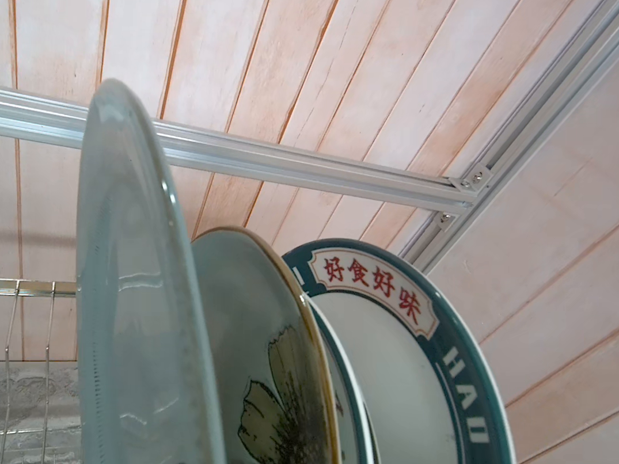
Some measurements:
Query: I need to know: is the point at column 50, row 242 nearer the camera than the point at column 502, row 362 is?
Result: Yep
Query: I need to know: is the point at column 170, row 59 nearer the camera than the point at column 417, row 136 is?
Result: Yep
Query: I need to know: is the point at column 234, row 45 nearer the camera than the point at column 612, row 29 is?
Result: Yep
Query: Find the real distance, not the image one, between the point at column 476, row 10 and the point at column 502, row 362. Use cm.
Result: About 38.8 centimeters
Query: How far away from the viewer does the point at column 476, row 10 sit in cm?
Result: About 46.5 centimeters
